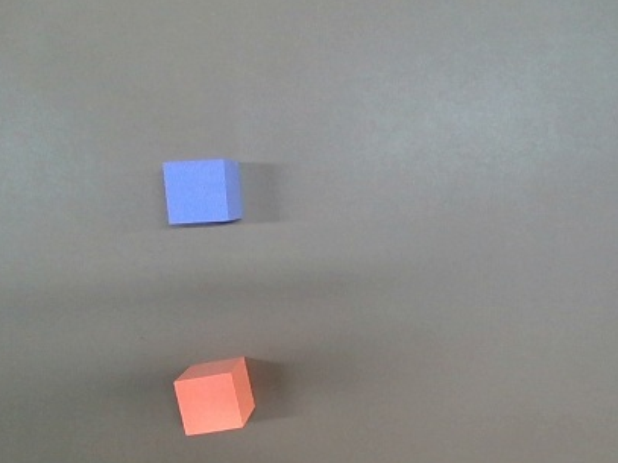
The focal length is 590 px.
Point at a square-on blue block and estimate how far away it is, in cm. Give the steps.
Pixel: (204, 195)
Endpoints: (201, 160), (204, 222)
Size in the image = sqrt((204 - 201)^2 + (222 - 160)^2) = 62 px
Real size ≈ 5.9 cm
Depth = focal length * real size / size in the image = 590 * 5.9 / 62 = 56.1 cm
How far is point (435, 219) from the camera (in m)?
0.622
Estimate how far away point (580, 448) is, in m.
0.662
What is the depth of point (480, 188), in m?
0.615
